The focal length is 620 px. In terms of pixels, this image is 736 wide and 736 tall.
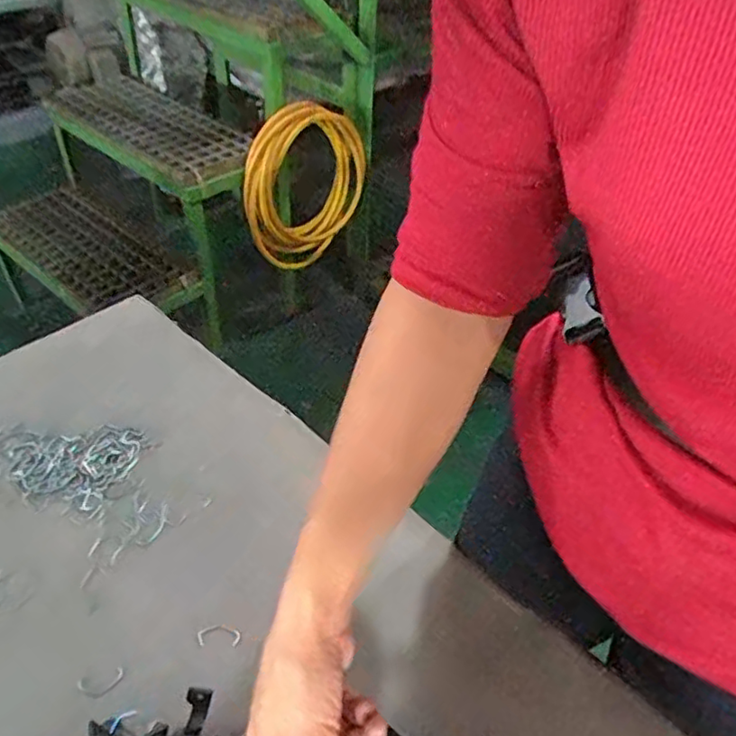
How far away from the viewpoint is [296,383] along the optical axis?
6.576 feet

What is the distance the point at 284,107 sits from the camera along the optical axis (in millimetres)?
1494

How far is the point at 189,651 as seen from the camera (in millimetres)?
504

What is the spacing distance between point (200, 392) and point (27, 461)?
0.20m

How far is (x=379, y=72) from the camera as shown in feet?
5.50

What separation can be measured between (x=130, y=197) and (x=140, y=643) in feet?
5.68

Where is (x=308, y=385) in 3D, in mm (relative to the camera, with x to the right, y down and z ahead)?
(-196, 57, 2032)

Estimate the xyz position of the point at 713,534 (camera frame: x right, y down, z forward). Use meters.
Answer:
(0.166, 0.080, 0.299)

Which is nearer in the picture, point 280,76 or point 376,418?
point 376,418

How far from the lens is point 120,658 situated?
0.50m

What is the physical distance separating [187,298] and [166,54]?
4.603 feet

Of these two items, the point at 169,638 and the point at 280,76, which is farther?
the point at 280,76

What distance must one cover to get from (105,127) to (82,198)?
1.035ft

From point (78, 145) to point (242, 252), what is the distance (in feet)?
2.07

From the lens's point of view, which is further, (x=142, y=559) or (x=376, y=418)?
(x=142, y=559)

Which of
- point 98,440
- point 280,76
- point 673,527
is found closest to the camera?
point 673,527

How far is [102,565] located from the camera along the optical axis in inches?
22.21

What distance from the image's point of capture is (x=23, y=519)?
1.934 feet

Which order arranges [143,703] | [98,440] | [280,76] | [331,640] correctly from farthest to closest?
[280,76], [98,440], [143,703], [331,640]

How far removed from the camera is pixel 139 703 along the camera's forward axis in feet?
1.55

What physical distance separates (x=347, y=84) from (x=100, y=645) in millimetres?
1484

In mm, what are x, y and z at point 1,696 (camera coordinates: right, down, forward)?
(-281, 252, 477)

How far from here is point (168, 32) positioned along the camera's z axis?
2.48 metres
